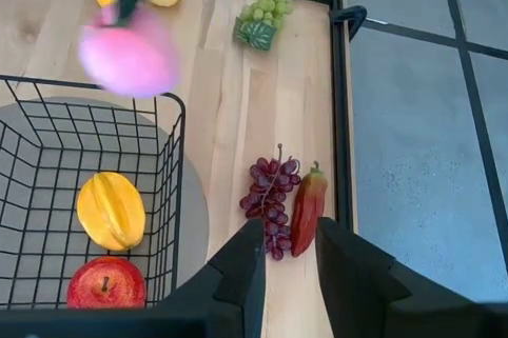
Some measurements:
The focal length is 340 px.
offset to the red apple at <106, 286>, gripper frame = left 16.4 cm, down 17.5 cm, forward 20.1 cm
wrist-cam end effector alignment to the basket at <5, 245> = left 31.1 cm, down 16.3 cm
the basket at <5, 245> forward distance from tips along the tool axis = 26.2 cm
